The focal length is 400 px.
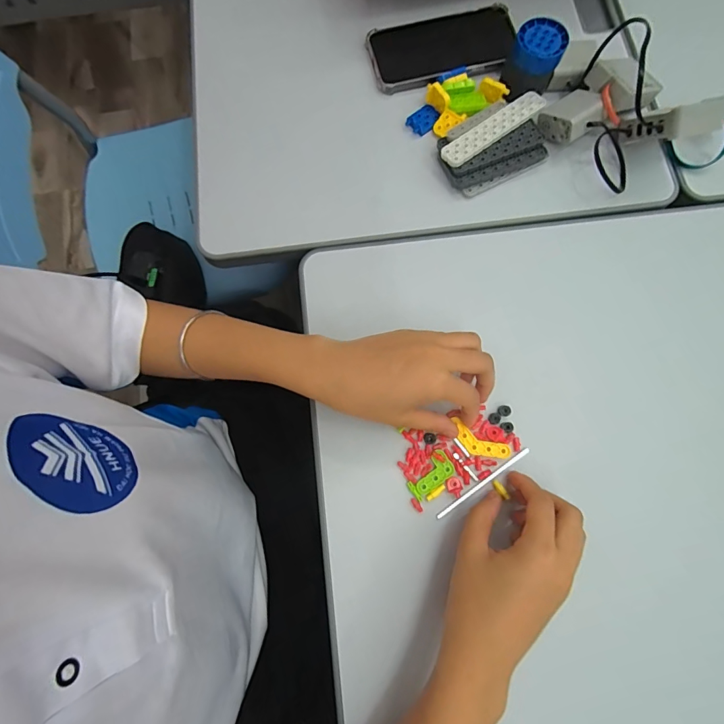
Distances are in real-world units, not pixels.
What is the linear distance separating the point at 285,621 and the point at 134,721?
0.27 metres

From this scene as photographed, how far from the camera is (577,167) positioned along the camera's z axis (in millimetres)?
420

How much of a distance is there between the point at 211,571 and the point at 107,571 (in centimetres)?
11.5

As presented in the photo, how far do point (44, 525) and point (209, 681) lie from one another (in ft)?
0.58

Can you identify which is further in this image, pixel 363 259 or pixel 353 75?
pixel 353 75

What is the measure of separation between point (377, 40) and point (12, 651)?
1.965 feet

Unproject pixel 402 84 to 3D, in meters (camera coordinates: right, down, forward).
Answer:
(0.044, -0.305, 0.441)

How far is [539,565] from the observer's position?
263mm

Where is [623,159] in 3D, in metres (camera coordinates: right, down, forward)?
(0.272, -0.211, 0.418)

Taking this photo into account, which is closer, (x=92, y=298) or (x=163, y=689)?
(x=163, y=689)

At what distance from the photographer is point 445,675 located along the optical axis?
0.859ft

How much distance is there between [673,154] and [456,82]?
0.24 m

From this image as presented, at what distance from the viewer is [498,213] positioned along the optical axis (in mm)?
405

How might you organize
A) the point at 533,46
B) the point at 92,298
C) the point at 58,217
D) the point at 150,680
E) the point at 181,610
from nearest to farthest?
the point at 150,680
the point at 181,610
the point at 92,298
the point at 533,46
the point at 58,217

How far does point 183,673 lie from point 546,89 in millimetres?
607

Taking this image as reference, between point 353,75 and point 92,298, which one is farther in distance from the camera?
point 353,75

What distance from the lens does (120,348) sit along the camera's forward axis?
1.168 ft

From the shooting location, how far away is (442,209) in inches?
16.19

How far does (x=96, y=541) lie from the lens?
0.706 feet

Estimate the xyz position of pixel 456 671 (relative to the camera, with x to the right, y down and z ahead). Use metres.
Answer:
(0.062, 0.201, 0.260)

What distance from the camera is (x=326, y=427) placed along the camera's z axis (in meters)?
0.36

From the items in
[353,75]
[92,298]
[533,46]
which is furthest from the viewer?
[353,75]

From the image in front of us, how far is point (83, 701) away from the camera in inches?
7.62
